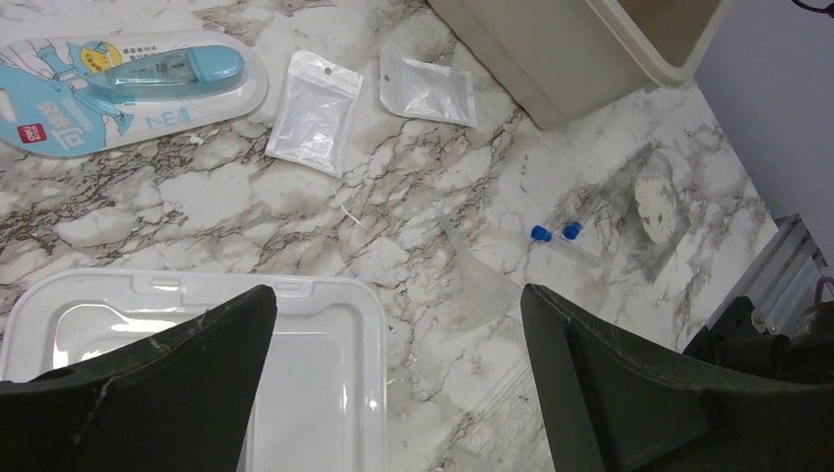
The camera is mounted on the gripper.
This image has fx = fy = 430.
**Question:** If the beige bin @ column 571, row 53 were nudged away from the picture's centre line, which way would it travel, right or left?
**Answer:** Right

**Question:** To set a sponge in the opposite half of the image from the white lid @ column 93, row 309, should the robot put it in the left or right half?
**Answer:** Right

